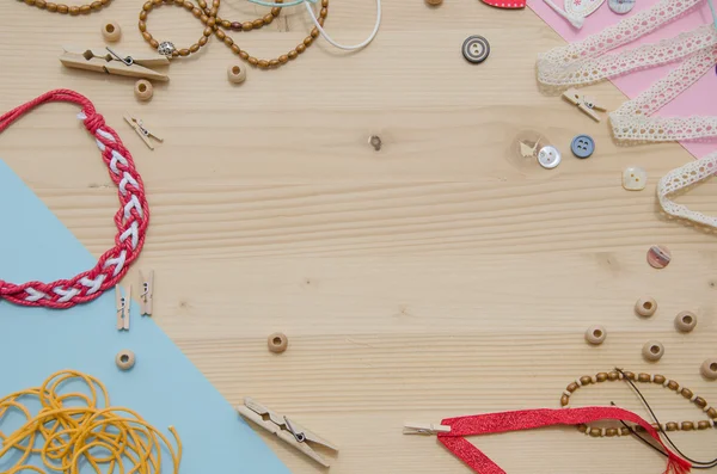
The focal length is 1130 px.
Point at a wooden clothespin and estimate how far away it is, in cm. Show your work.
Position in the image: (115, 62)
Opposite edges: (60, 56), (167, 65)
Apparent size = sqrt((167 - 60)^2 + (65 - 56)^2) = 107 px
Actual size ≈ 7.2 cm
Depth = focal length * actual size / apparent size = 1130 * 7.2 / 107 = 76.0 cm
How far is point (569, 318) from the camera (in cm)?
75.9
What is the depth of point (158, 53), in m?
0.77
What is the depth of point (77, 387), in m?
0.74
